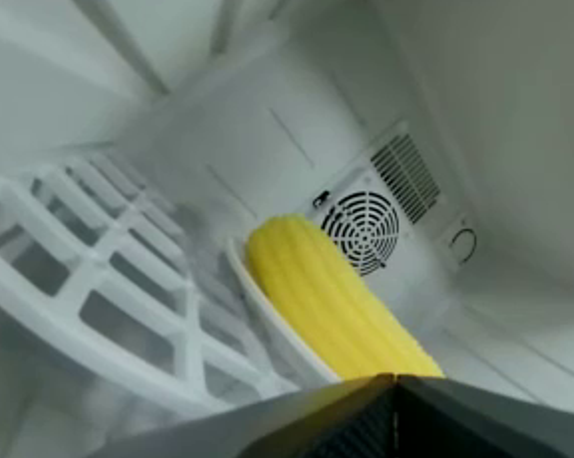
What's the depth to pixel 204,102, in centimetres? Leave out the unit.
20.4
depth from camera for pixel 206,389
[centimetres] Leave out the unit.
7.4
the depth at pixel 204,80, in centimetres? Leave out the unit.
19.4
Tell me if pixel 351,156 is beyond 40 centimeters from the camera. Return a boolean.
false
In this photo, does pixel 557,255 lie less than 50 centimeters from the point the shot was taken from? Return a boolean.
true
What depth would a depth sensor at the camera report for pixel 309,112, in centimetres? Leave out the unit.
22.2
Find the depth of pixel 325,226. [centimetres] Leave out the unit.
24.7
What is the true 3D distance from pixel 204,102 to pixel 351,156, in centimetres? Leave out the unit.
11.8
